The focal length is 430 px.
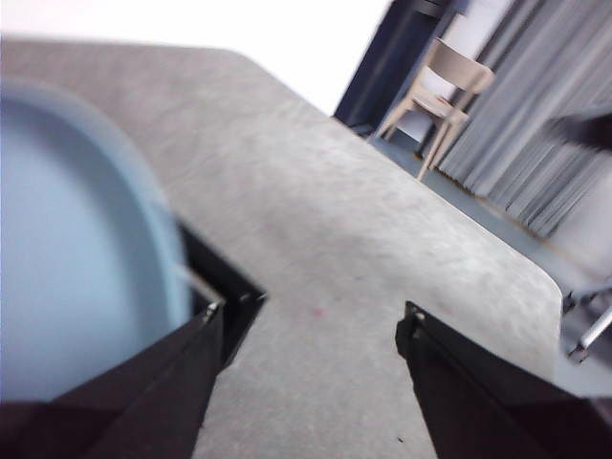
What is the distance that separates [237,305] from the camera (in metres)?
0.312

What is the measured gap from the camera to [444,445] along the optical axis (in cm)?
10.6

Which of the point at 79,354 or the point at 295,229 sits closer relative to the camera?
the point at 79,354

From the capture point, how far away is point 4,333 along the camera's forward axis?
0.700 feet

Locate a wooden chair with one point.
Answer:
(461, 68)

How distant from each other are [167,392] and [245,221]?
1.416 feet

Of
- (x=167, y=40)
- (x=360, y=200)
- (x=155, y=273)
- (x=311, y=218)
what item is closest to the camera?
(x=155, y=273)

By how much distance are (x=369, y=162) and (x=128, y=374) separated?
785 mm

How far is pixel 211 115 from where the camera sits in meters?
0.703

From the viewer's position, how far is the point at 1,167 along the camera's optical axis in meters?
0.218

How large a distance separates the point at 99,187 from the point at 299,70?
1.168m

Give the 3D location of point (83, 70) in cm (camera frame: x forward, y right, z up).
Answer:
(63.0, -33.1, 23.1)

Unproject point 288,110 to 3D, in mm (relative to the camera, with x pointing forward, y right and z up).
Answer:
(869, -50, 240)

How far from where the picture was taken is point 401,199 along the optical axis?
0.765 metres

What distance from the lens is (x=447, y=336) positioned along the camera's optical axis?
10.5 cm

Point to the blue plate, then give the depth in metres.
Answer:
(76,249), 0.221 metres

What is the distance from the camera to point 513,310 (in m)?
0.622

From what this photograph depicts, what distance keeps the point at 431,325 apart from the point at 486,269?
62.5 cm

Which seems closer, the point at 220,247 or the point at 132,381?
the point at 132,381
